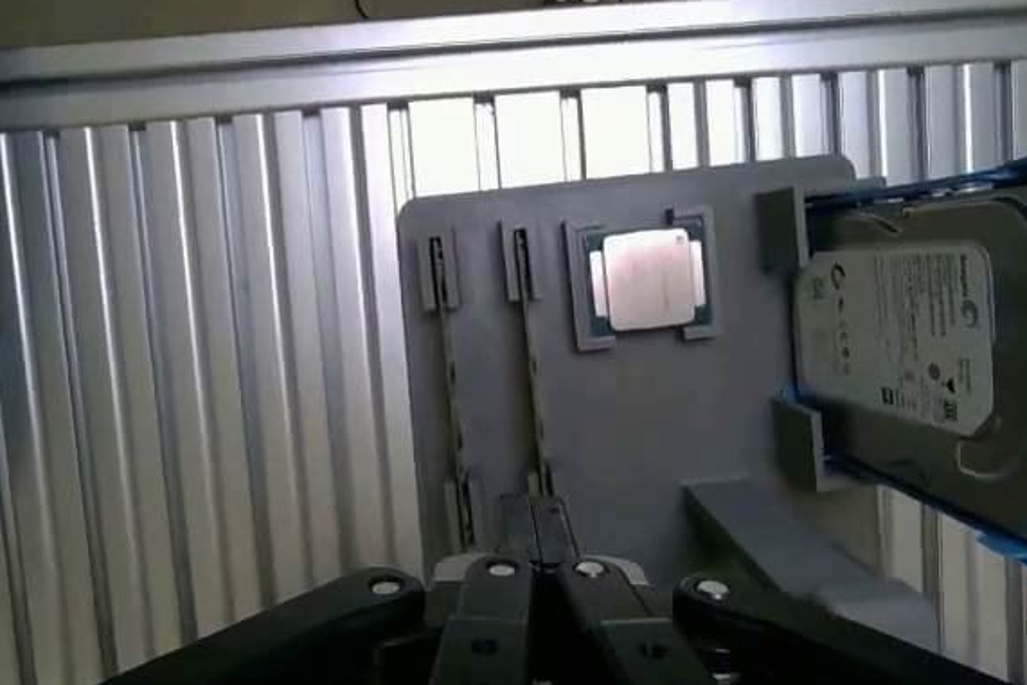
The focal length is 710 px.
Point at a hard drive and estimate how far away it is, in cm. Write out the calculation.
Position in the image: (921, 293)
Opposite edges: (919, 196), (919, 497)
Size in the image = 497 - 196 = 301 px
Real size: about 10.2 cm
Depth = focal length * real size / size in the image = 710 * 10.2 / 301 = 24.1 cm
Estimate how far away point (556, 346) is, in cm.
31.9
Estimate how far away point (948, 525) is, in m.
0.336
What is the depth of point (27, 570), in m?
0.333
